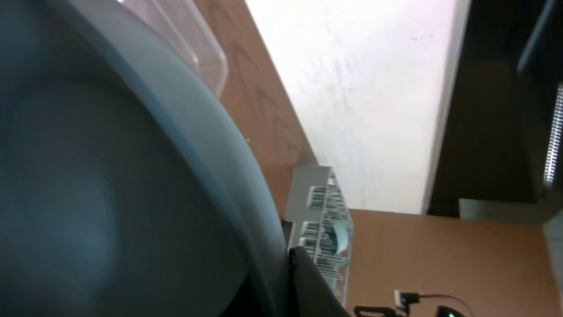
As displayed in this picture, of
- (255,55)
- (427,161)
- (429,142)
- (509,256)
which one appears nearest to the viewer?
(255,55)

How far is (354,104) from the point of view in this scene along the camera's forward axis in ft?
2.312

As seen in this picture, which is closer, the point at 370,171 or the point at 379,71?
the point at 379,71

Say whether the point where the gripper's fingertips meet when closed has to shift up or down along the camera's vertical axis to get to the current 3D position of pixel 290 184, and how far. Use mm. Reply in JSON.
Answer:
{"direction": "down", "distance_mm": 33}

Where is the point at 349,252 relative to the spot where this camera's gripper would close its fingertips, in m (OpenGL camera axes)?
(0.255, -0.325, -1.005)

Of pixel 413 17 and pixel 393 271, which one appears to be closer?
pixel 413 17

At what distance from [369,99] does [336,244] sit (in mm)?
440

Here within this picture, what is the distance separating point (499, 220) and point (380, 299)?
0.566m

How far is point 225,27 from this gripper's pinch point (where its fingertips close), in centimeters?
46.0

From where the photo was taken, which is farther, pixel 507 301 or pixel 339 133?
pixel 507 301

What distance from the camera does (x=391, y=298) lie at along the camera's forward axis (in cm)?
108.0

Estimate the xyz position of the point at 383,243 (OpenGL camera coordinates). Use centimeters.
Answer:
(41.8, -35.2, -119.0)

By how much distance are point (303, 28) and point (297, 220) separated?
0.429m

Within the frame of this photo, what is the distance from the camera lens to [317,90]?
2.244ft

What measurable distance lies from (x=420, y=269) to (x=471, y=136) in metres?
0.594

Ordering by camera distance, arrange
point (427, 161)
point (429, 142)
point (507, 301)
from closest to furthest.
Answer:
1. point (429, 142)
2. point (427, 161)
3. point (507, 301)

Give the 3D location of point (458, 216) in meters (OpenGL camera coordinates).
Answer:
(0.726, -0.237, -1.177)

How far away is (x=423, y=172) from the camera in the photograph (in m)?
0.935

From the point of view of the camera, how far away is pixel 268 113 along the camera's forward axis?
630 mm

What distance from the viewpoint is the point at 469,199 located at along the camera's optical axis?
1.108 m

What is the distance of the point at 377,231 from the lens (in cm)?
122.3

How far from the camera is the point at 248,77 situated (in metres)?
0.544

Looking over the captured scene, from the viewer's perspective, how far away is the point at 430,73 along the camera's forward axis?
584mm

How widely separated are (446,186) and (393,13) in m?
0.748

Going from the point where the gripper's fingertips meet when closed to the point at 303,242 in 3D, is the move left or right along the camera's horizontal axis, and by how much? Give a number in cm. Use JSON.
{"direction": "right", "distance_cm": 4.6}

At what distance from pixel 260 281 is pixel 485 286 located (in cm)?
127.6

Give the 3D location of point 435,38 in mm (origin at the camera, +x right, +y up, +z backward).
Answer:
(274, 219, -513)
